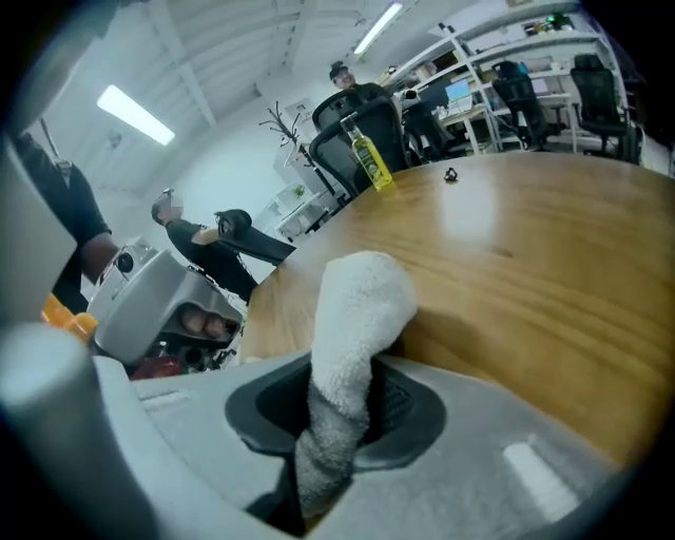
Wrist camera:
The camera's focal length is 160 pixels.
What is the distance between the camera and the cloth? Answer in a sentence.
The distance between the camera and the cloth comes out to 8.9 cm.
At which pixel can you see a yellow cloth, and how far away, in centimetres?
There isn't a yellow cloth in this view.
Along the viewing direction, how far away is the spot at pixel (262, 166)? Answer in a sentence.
The distance between the camera and the spot at pixel (262, 166) comes out to 216.1 cm.
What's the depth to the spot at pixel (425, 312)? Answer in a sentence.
Looking through the camera, the spot at pixel (425, 312) is about 11.7 cm away.
